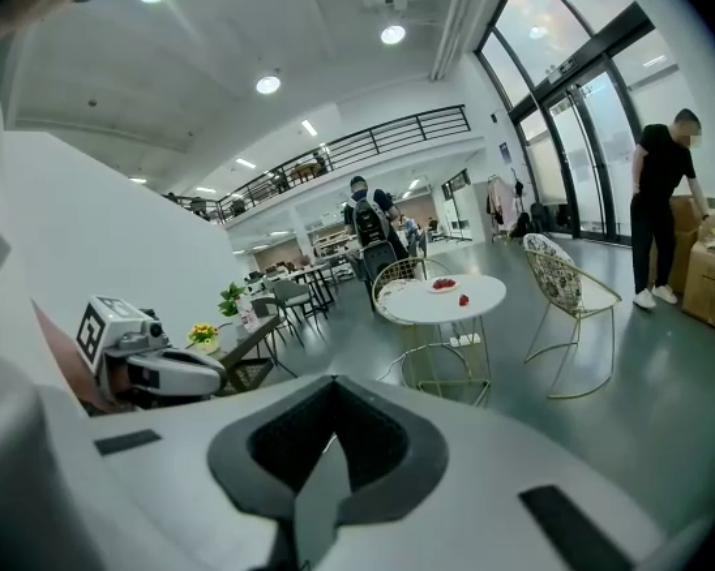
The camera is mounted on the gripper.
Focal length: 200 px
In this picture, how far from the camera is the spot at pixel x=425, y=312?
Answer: 0.70 metres.
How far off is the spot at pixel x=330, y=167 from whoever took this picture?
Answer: The camera is 4.52 metres from the spot at pixel x=330, y=167.
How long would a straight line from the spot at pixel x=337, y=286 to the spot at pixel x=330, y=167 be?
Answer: ~3.03 metres
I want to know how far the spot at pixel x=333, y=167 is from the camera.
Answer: 4.52 metres from the camera.
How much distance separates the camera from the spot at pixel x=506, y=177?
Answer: 3.40 metres or so.
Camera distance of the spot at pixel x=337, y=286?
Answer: 4.38 metres or so.
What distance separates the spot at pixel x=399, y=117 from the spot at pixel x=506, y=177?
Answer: It comes to 2.88 metres.
